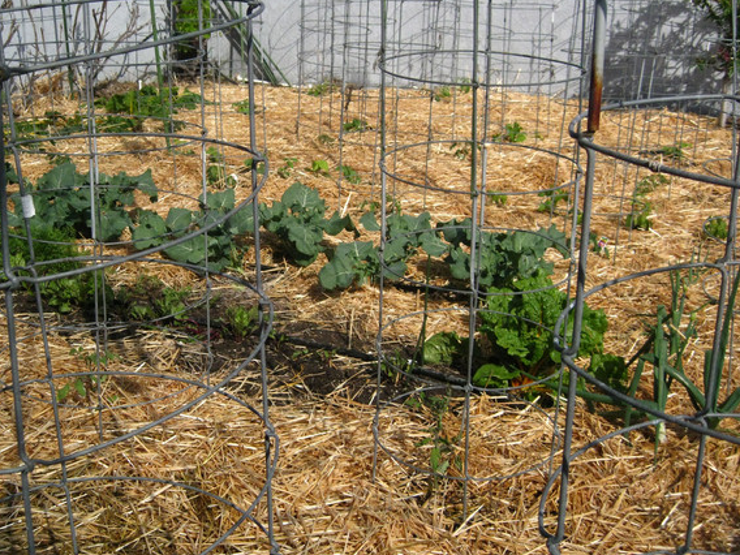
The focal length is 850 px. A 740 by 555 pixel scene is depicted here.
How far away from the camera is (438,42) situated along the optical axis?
33.2 feet

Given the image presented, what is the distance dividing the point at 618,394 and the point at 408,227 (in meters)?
2.87

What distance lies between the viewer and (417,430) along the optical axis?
3.28 metres

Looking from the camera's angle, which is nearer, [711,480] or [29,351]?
[711,480]

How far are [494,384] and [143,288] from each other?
188cm

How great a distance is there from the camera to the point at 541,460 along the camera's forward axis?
10.2 feet

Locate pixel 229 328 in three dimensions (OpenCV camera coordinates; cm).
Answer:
(-65, 24, 398)

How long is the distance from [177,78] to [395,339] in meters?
7.33

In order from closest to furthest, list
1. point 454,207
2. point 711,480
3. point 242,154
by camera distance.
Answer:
point 711,480
point 454,207
point 242,154

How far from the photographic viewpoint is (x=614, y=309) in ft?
13.9

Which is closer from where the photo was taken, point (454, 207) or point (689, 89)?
point (454, 207)

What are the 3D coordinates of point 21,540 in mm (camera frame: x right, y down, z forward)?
(-1086, 817, 2685)

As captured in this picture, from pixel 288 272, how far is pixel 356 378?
111 centimetres

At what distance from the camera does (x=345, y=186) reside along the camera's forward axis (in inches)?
243

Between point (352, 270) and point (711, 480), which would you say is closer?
point (711, 480)

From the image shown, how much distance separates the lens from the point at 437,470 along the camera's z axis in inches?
116

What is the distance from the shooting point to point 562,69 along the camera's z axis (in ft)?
33.8

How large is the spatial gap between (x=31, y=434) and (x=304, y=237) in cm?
176

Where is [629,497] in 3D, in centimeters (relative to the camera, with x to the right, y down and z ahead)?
(89, 75, 296)

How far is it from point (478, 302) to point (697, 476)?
2009mm

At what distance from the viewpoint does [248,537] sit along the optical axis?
2.77 metres

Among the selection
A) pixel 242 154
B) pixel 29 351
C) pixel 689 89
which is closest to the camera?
pixel 29 351

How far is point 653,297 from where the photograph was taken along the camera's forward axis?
4.37m
